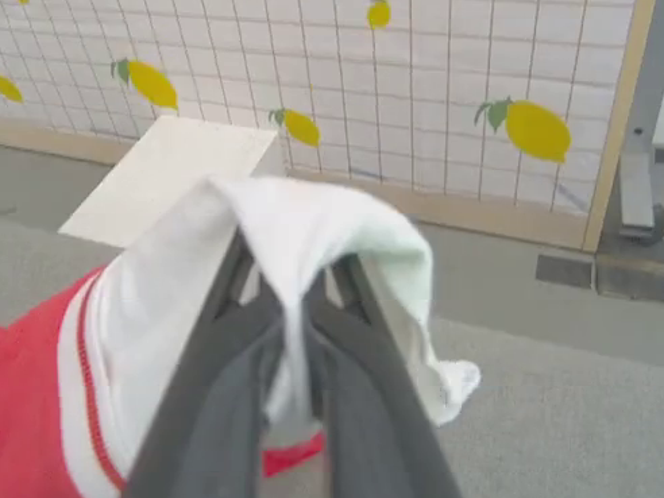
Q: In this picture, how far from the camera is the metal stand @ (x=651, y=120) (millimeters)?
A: Approximately 1005 millimeters.
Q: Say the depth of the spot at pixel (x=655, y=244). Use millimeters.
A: Approximately 991 millimeters.
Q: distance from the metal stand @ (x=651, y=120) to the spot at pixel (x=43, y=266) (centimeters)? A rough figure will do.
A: Approximately 87 centimeters.
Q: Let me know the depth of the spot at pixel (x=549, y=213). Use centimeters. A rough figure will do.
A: Approximately 97 centimeters.
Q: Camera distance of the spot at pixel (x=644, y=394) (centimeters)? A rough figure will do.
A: Approximately 45 centimeters.
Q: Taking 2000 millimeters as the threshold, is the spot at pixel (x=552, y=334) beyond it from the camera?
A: No.
